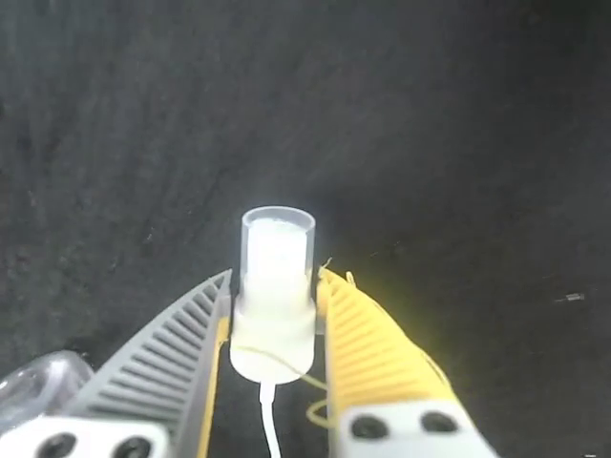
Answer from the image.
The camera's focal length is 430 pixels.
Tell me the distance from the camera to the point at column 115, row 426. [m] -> ~0.072 metres
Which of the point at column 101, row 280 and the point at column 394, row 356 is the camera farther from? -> the point at column 101, row 280
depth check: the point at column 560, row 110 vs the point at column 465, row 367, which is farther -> the point at column 465, row 367
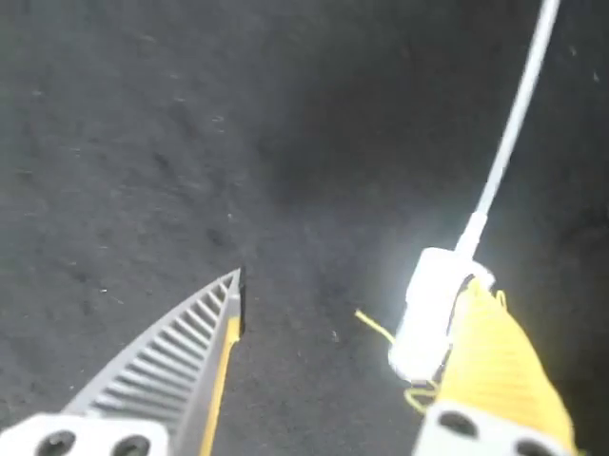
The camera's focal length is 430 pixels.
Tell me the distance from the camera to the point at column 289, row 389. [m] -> ~0.176 metres
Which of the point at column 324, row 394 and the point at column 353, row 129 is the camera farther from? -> the point at column 324, row 394
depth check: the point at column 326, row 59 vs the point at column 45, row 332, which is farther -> the point at column 45, row 332
